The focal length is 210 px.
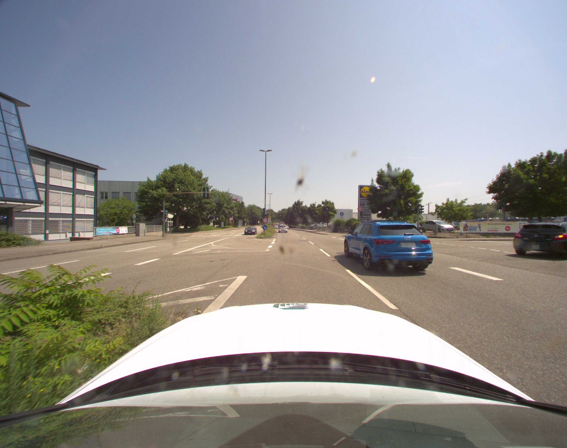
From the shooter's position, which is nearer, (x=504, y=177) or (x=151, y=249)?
(x=151, y=249)

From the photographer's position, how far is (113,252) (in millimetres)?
12271

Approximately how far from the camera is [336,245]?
14.7m

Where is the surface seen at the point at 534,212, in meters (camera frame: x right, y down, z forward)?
(24.17, -0.96, 20.72)

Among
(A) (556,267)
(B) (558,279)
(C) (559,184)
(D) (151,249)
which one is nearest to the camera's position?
(B) (558,279)

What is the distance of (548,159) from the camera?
69.0 feet

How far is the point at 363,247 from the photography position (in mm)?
7280

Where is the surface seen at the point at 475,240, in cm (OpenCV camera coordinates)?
(1569, 143, 1767)

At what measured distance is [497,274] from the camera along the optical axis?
5.90 meters

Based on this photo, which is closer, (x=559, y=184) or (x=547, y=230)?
(x=547, y=230)

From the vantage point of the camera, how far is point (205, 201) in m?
48.2

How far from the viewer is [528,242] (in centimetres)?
884

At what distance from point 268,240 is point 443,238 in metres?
16.8

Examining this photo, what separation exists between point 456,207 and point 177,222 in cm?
5908

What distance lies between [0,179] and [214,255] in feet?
81.6

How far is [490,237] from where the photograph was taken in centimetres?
1935

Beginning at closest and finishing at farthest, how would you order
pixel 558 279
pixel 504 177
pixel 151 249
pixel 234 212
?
pixel 558 279 → pixel 151 249 → pixel 504 177 → pixel 234 212

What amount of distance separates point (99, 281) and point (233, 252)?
363 inches

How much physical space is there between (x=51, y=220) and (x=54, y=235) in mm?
1907

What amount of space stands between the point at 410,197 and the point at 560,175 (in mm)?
12051

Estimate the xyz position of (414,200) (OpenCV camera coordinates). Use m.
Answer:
(14.05, -2.43, 23.45)

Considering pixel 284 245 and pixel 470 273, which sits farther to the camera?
pixel 284 245

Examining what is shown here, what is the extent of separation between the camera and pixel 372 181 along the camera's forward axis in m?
27.2
